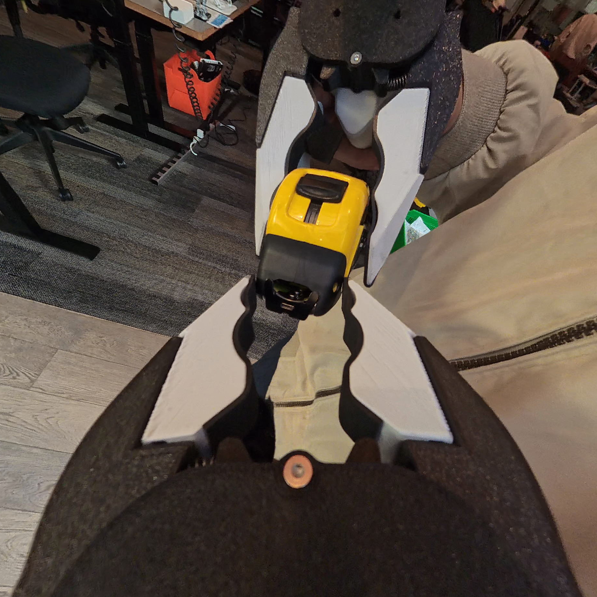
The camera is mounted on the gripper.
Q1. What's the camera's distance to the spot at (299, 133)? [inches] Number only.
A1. 5.9

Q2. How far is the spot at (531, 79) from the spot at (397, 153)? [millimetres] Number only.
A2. 184

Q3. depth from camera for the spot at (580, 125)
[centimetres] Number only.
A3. 21.8

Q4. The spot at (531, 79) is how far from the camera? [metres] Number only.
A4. 0.211

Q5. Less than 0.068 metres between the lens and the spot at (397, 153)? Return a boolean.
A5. False

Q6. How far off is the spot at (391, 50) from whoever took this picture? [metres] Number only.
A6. 0.131

